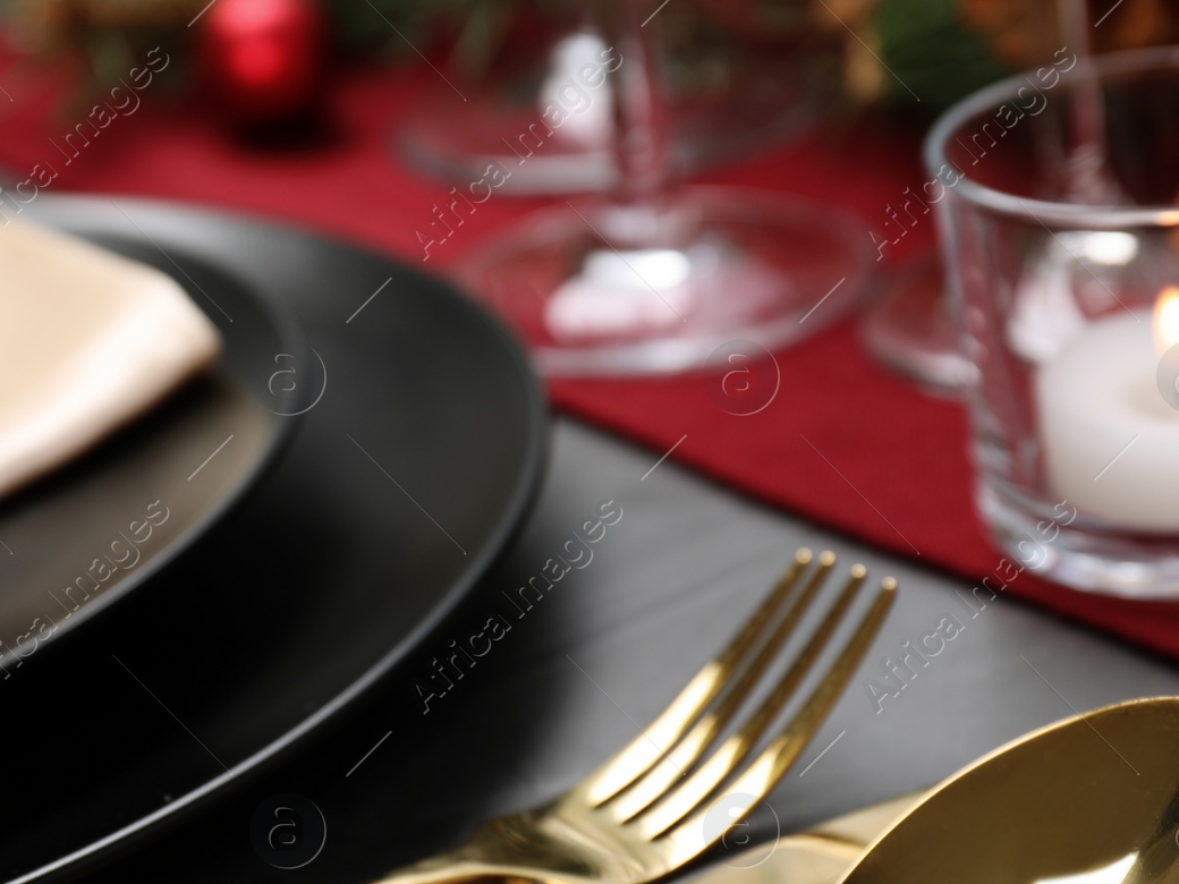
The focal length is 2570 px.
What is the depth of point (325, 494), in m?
0.34
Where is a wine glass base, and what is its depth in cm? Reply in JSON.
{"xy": [668, 280], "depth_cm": 43.8}
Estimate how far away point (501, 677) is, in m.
0.32
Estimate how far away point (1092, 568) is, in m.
0.32
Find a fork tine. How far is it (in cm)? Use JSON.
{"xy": [746, 729], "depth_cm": 28.9}
